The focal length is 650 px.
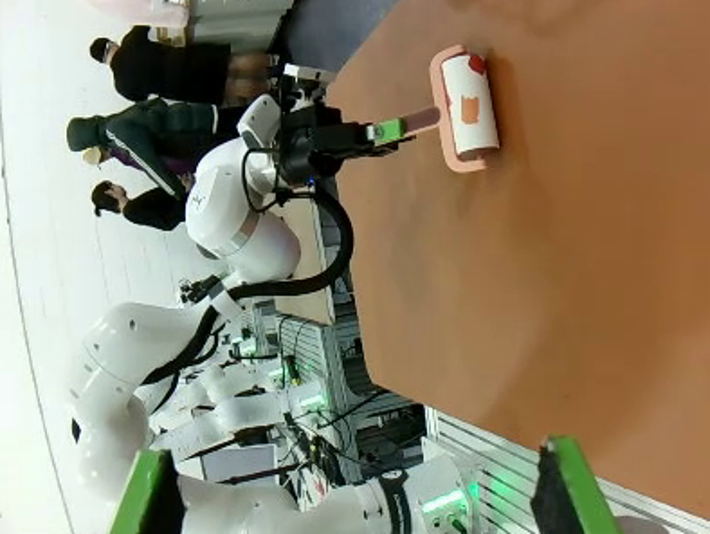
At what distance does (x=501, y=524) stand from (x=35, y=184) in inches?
123.08

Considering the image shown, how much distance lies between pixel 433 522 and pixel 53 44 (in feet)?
11.157

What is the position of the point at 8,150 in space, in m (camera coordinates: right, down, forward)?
(-1.915, -0.660, 3.227)

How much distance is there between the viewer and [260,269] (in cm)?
91.1

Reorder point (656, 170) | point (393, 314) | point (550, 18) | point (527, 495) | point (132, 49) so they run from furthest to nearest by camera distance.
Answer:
point (132, 49) > point (393, 314) > point (527, 495) > point (550, 18) > point (656, 170)

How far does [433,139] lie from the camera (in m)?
0.886

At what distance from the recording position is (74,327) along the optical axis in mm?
3249

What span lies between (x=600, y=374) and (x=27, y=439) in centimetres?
333.0

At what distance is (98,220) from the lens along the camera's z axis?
3.330m

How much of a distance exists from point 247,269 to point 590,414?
50.9 centimetres

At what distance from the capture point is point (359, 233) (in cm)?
132.5

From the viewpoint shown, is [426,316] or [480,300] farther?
[426,316]

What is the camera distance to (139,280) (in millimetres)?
3363

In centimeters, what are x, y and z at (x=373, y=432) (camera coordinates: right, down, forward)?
(7.7, 68.0, 263.4)

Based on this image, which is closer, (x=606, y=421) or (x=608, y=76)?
(x=608, y=76)

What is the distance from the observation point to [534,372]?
0.707 metres

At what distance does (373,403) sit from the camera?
2.323 meters

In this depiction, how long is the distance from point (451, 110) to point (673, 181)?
0.956 feet

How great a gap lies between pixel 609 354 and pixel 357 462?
1.735m

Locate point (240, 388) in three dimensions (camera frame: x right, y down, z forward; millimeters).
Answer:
(-496, 523, 2757)

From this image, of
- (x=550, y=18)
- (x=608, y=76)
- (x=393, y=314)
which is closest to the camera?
(x=608, y=76)

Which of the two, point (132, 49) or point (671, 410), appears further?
point (132, 49)

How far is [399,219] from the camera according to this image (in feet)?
3.481
